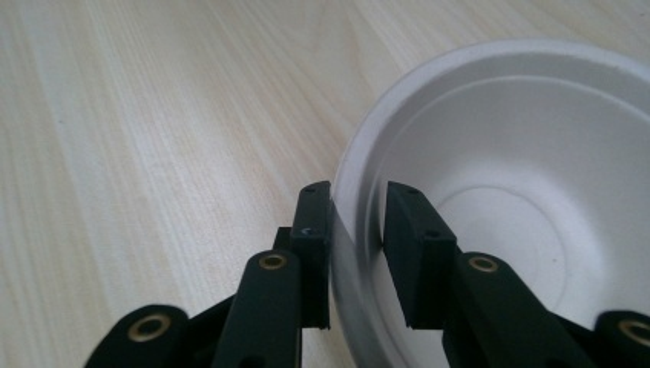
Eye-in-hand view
What's the distance to the bowl @ (x=520, y=177) from the camera position? (Unit: cm) Tell me briefly.
Approximately 12.8 cm.

Pixel (x=410, y=32) — depth? (Unit: cm) Tell me briefly.
16.8 cm, roughly.

In the actual world, pixel (x=612, y=169) is how far from the bowl @ (x=520, y=177)? (Unit: cm) Tell me briefly.
Somewhere around 2.7 cm.

